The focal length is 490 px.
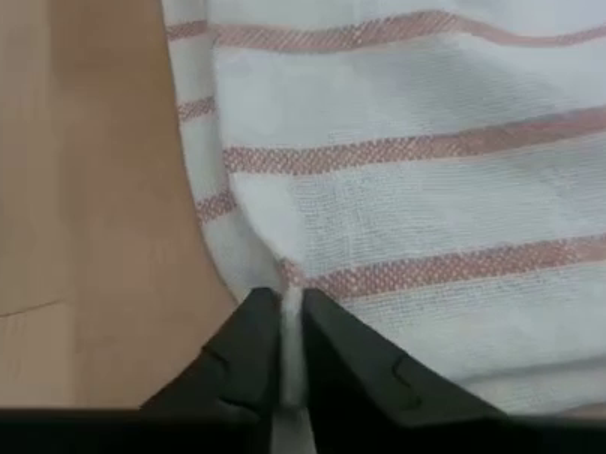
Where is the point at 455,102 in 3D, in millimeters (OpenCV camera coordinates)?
(39, -32, 130)

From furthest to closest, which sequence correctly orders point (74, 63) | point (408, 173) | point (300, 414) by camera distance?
point (74, 63) > point (408, 173) > point (300, 414)

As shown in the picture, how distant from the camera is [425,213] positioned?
0.117 metres

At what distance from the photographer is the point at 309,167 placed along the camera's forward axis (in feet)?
0.398

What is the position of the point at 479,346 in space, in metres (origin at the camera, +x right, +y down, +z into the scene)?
(0.036, 0.025, 0.106)

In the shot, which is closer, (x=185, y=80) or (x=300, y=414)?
(x=300, y=414)

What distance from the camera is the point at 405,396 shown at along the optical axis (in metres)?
0.064

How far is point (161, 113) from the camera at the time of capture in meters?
0.137

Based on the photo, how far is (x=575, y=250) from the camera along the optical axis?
0.381ft

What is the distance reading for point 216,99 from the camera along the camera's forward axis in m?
0.129

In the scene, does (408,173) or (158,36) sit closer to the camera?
(408,173)

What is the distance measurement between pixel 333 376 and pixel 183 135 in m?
0.082

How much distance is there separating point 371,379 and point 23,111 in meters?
0.128

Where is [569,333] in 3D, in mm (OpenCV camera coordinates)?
(55, 22, 108)

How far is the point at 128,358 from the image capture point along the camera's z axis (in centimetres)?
10.7

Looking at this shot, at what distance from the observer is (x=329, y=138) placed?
0.412 feet

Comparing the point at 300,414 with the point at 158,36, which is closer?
the point at 300,414

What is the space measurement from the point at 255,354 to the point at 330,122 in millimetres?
73

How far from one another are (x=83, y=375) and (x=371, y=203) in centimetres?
7.7

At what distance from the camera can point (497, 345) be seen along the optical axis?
0.347 feet

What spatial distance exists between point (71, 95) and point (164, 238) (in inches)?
2.33

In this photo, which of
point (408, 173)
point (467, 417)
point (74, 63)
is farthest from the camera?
point (74, 63)

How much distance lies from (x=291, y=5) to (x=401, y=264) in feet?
0.276
